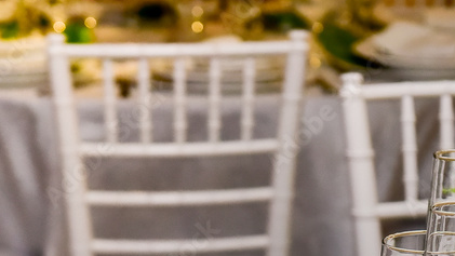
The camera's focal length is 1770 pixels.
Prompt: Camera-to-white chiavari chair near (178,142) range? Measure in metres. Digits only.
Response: 2.61

